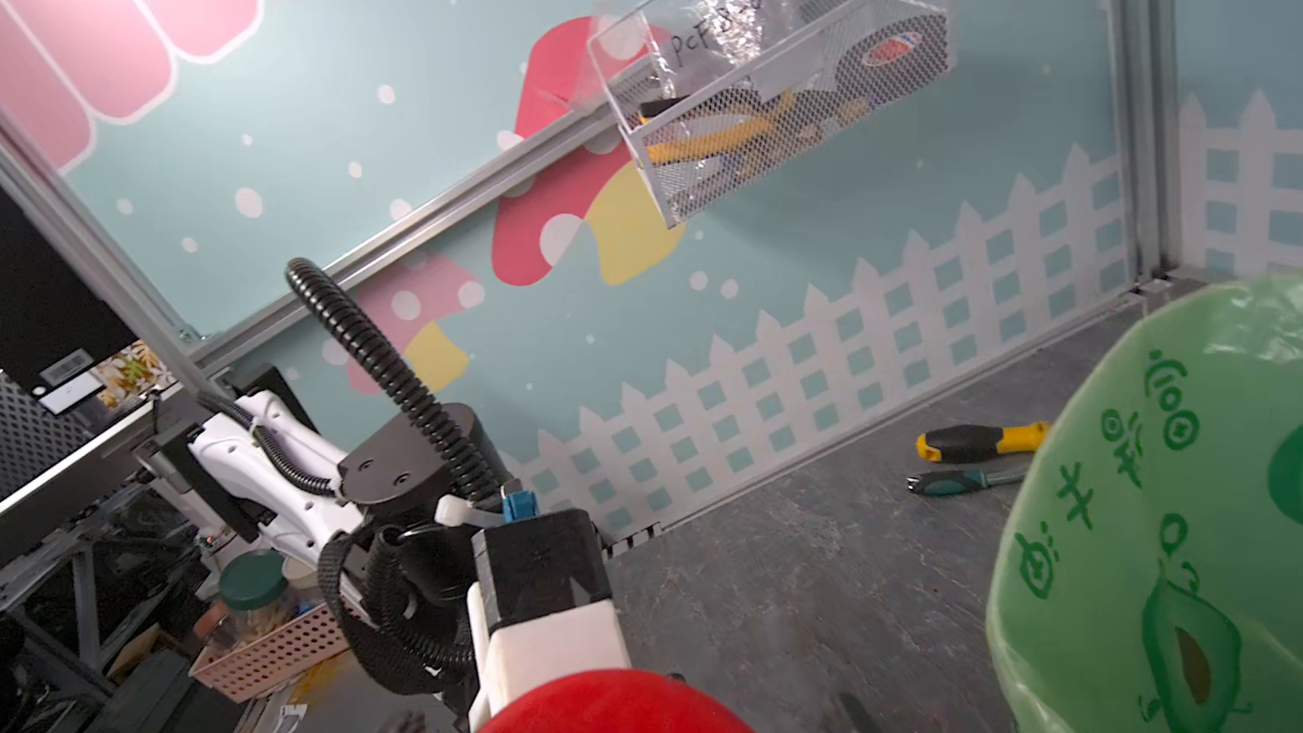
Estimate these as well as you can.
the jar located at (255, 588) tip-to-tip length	4.2 inches
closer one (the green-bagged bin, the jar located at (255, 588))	The green-bagged bin
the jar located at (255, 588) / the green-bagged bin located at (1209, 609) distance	34.9 inches
